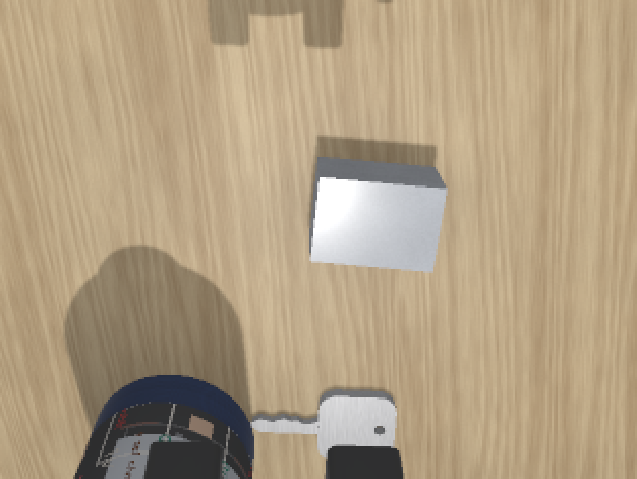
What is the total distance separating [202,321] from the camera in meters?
0.248

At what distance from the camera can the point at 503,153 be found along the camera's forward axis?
22.3 centimetres

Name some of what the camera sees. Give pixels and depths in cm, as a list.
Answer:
- block (375, 215): 21.1 cm
- key (340, 420): 26.3 cm

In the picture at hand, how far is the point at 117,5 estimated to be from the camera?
0.197m

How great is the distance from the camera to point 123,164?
0.220m

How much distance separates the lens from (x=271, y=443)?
272 millimetres
